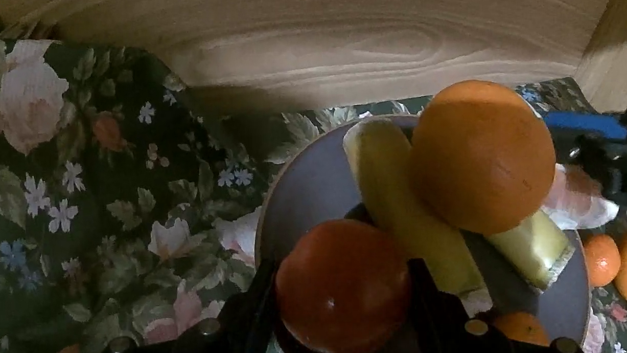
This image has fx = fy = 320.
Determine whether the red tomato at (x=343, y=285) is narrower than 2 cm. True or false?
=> false
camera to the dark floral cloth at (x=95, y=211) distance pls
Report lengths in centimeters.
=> 10.5 cm
